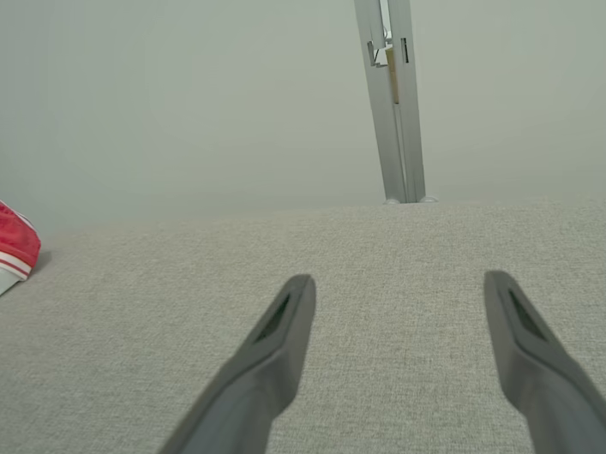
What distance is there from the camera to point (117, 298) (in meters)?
0.388

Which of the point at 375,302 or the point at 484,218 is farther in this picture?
the point at 484,218

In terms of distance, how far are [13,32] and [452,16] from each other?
783 mm

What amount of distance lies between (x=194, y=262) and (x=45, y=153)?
2.449 ft

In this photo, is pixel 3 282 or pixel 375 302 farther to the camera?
pixel 3 282

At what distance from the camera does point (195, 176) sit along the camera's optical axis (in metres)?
0.891

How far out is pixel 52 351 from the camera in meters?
0.341

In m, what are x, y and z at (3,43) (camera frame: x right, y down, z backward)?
(-0.546, -0.338, -0.890)

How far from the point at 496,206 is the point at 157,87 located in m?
0.660

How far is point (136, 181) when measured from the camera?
94.7 centimetres

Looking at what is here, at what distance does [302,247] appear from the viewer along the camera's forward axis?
393mm

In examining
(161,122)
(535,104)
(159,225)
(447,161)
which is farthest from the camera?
(161,122)

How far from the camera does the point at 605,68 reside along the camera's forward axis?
54.6 centimetres

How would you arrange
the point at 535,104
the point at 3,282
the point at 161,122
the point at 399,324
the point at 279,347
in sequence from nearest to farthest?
the point at 279,347 → the point at 399,324 → the point at 3,282 → the point at 535,104 → the point at 161,122

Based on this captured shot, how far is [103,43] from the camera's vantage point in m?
0.818

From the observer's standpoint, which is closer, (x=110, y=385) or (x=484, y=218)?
(x=110, y=385)

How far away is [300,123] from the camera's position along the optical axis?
2.492 feet

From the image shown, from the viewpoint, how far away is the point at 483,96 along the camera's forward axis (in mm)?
628

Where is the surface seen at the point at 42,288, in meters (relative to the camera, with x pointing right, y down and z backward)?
(-0.244, 0.059, -0.445)

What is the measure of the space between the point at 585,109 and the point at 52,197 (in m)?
1.089

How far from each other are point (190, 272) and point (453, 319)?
0.239 m

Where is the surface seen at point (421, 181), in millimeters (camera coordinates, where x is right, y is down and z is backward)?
(210, -82, -734)

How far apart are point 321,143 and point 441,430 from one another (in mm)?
621
